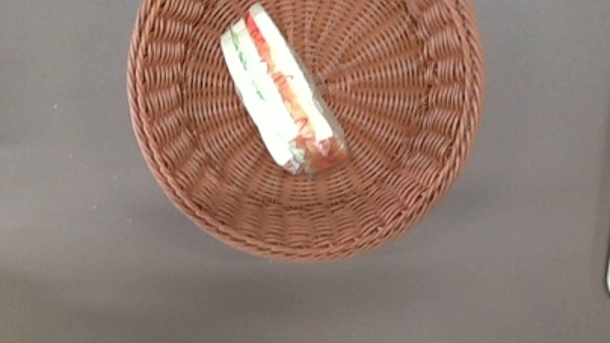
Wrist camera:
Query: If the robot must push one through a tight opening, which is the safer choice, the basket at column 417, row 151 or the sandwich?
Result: the sandwich
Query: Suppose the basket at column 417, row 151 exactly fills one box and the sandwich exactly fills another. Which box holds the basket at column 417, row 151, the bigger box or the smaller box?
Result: the bigger box
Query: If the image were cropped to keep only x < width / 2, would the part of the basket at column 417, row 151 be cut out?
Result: yes
